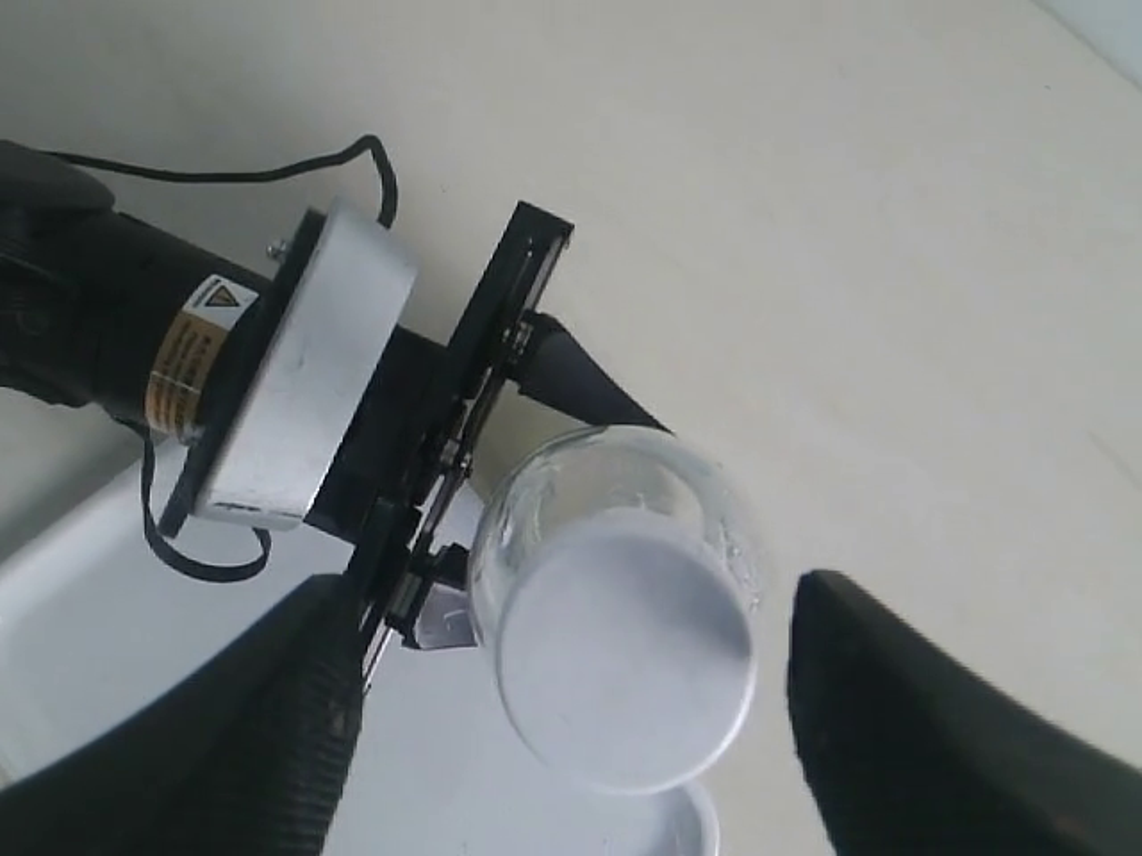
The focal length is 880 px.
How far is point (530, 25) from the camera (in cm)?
38.4
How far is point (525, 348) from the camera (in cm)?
25.6
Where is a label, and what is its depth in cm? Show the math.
Location: (220, 302)
Edge pixels: (156, 430), (228, 281)
Span in the image = √((228 − 156)² + (430 − 281)²) = 165 px
Real span ≈ 4.8 cm
Distance from the camera = focal length × real span / span in the image = 880 × 4.8 / 165 = 25.6 cm
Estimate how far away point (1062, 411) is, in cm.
37.1
